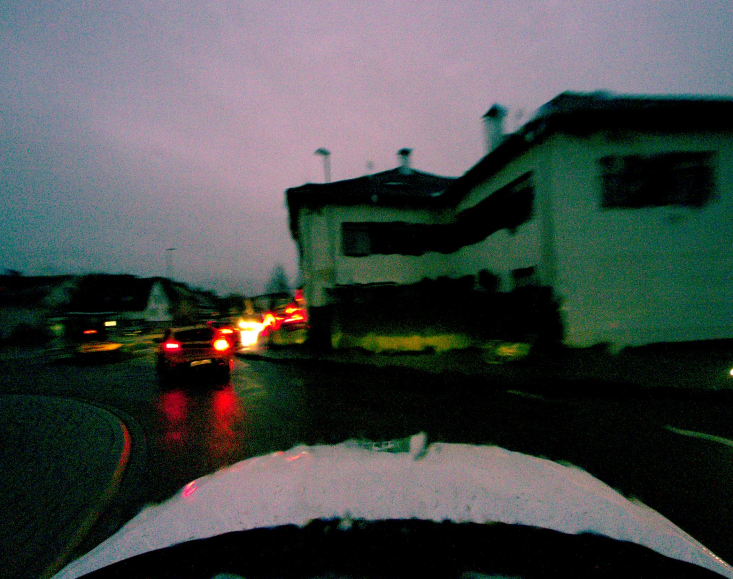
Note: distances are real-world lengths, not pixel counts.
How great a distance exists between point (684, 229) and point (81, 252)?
23.8m

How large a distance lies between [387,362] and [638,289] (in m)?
8.73

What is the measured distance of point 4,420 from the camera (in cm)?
565

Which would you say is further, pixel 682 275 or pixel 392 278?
pixel 392 278

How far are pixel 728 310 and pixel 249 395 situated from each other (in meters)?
15.1

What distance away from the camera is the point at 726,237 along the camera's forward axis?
1084 cm

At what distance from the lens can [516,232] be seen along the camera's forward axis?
42.4 ft

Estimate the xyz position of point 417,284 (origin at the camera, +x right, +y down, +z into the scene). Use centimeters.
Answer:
(279, -23, 1838)

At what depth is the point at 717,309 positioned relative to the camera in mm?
10681

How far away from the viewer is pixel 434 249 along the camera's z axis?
18.8 meters

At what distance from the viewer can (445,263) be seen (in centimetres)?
1889

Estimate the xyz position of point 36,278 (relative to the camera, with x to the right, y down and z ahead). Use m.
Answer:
(-39.90, -1.18, 43.46)

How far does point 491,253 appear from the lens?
1450cm

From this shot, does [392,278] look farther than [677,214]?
Yes

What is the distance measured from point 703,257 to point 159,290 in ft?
233

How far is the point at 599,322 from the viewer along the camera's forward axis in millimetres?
10708

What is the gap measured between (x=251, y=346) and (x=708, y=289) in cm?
2209

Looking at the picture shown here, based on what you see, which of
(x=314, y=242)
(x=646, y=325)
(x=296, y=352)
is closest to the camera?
(x=646, y=325)

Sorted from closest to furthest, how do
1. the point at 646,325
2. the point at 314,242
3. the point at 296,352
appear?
the point at 646,325 → the point at 296,352 → the point at 314,242

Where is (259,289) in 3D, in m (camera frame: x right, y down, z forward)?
(-11.02, 0.06, 35.57)

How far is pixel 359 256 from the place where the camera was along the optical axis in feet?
58.7

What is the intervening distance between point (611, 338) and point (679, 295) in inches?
106
